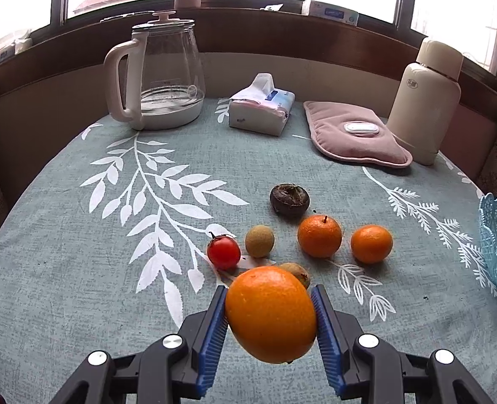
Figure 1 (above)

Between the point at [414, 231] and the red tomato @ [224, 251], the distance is 22 centimetres.
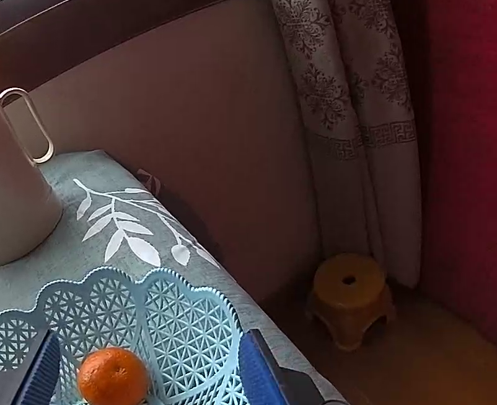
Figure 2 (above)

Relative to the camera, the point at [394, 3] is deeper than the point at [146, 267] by 42 centimetres.
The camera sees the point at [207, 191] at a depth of 83 centimetres.
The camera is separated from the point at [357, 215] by 93 centimetres.
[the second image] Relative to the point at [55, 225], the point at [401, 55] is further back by 34 centimetres.
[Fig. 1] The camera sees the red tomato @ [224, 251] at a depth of 20 centimetres.
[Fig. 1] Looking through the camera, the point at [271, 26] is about 51 centimetres away.
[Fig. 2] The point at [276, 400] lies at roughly 9 centimetres from the camera.
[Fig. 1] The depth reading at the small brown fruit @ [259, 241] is 22 centimetres.
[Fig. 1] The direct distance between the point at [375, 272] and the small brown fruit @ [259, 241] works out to 11 centimetres.
